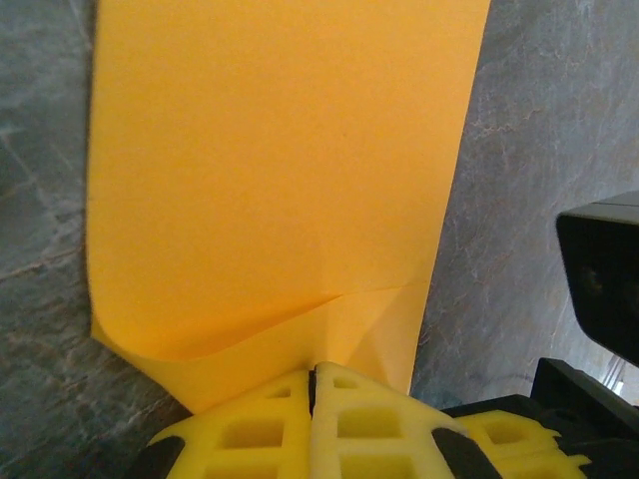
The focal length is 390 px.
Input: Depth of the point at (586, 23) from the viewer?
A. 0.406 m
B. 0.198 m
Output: B
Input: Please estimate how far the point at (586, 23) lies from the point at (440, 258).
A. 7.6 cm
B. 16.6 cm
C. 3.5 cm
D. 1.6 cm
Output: B
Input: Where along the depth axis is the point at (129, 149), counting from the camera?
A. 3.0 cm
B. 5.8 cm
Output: B
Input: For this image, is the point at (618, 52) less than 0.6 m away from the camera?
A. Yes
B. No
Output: A
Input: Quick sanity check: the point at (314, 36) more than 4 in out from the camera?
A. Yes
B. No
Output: B
